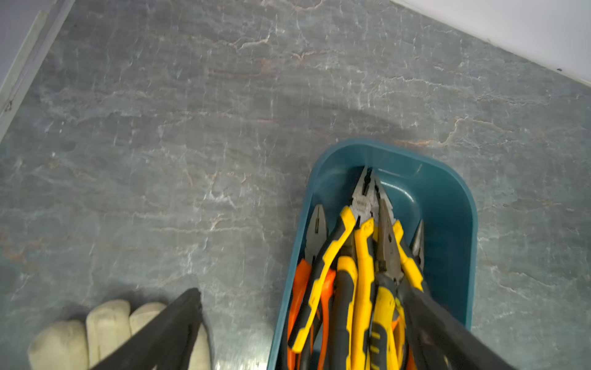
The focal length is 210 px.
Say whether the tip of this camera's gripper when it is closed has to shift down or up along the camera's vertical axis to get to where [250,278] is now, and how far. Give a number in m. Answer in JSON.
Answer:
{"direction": "down", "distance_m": 0.044}

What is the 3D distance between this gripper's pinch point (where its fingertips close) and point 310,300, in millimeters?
93

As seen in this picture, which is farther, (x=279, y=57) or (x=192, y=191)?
(x=279, y=57)

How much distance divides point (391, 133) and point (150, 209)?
29.1cm

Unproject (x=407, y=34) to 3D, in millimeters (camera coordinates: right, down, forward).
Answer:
(155, -195, 294)

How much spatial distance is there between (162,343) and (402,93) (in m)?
0.324

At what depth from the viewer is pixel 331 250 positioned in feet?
0.637

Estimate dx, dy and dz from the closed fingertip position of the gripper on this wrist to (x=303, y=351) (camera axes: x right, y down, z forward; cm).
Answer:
(0.5, 9.3, 9.2)

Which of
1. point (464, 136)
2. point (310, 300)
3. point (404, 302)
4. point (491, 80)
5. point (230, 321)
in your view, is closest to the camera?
point (404, 302)

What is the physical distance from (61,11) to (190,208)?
0.826ft

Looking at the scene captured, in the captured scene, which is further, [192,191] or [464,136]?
[464,136]

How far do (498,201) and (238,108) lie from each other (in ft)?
1.163

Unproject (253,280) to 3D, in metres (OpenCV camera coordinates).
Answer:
(-0.048, 0.097, 0.220)

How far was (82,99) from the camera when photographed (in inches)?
8.67

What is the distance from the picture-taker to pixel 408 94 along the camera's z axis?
0.921 feet

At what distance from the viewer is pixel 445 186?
207 mm

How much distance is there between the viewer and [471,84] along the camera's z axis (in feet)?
0.982

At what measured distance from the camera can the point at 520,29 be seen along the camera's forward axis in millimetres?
302

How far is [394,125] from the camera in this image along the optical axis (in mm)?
270

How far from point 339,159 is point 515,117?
29.7 centimetres

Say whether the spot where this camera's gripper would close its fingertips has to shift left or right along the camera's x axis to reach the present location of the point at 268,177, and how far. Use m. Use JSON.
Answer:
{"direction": "left", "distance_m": 0.033}

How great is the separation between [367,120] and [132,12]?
0.305m

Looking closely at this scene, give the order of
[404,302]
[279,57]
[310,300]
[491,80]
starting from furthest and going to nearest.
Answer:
[491,80], [279,57], [310,300], [404,302]

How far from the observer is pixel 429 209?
0.235 metres

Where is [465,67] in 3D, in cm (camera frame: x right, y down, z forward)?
(24.4, -15.7, 30.2)

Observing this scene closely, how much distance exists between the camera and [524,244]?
273mm

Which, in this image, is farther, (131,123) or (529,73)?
(529,73)
